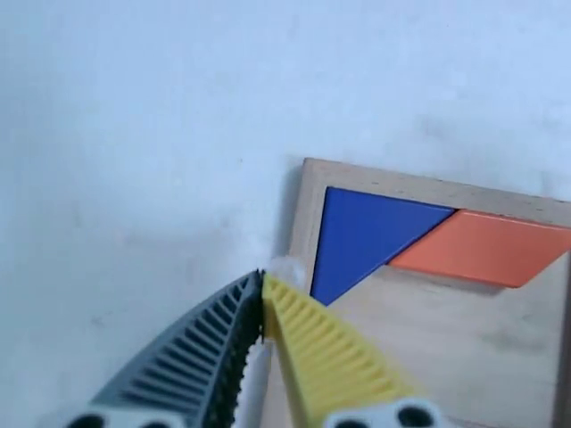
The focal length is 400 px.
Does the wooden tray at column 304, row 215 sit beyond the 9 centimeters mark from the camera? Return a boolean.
True
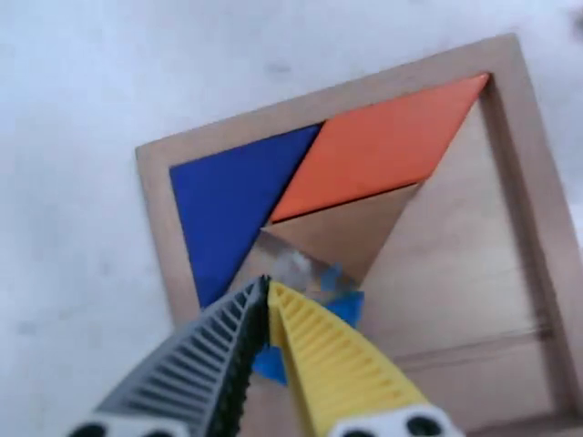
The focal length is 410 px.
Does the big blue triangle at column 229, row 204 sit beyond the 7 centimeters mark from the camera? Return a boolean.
True
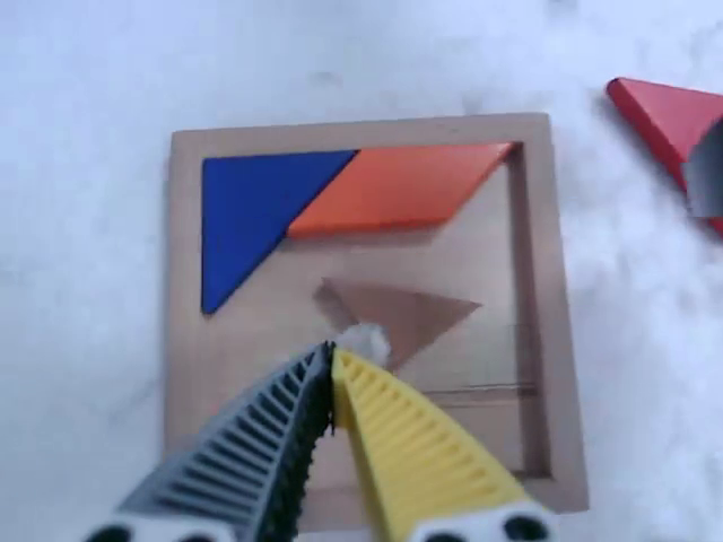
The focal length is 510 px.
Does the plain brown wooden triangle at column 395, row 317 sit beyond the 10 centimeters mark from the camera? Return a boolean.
True
